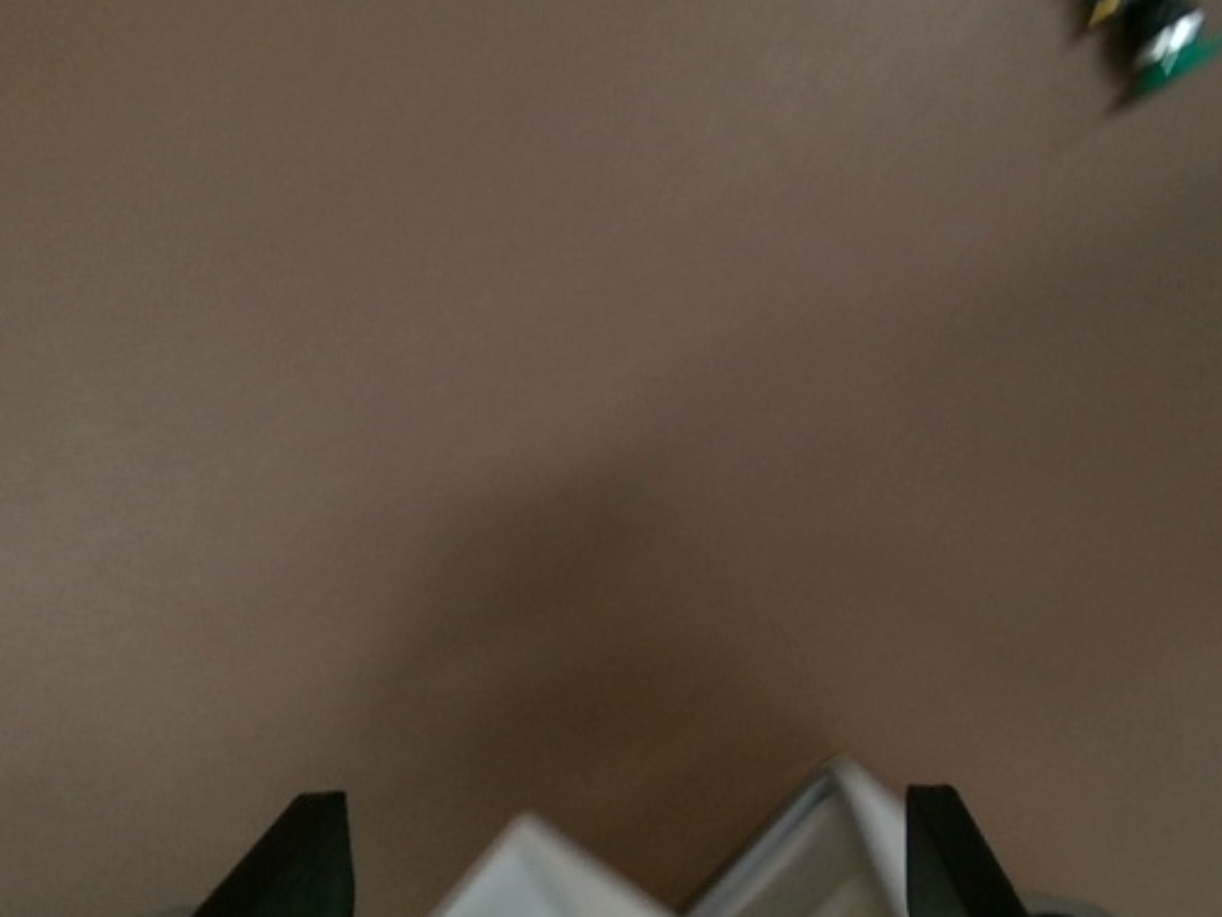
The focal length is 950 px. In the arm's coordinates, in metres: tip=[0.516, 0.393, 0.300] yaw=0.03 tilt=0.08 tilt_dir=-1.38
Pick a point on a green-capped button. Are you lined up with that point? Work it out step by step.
Green-capped button: pixel (1169, 45)
Where the gripper would land: (656, 468)
Gap right in the image ≈ 0.225 m
Gap up in the image ≈ 0.187 m
Image right, in the arm's axes = (cos(yaw), sin(yaw)) = (cos(0.03), sin(0.03)) = (1.000, 0.030)
Image up, in the arm's axes = (-sin(yaw), cos(yaw)) = (-0.030, 1.000)
Move = gap right * image right + gap up * image up = 0.225 * (1.000, 0.030) + 0.187 * (-0.030, 1.000) = (0.219, 0.194) m
New position = tip + move = (0.516, 0.393) + (0.219, 0.194) = (0.735, 0.587) m
Length of the move = sqrt(0.219^2 + 0.194^2) = 0.293 m
Lined up (within 0.02 m)? 0.293 >= 0.02, so no
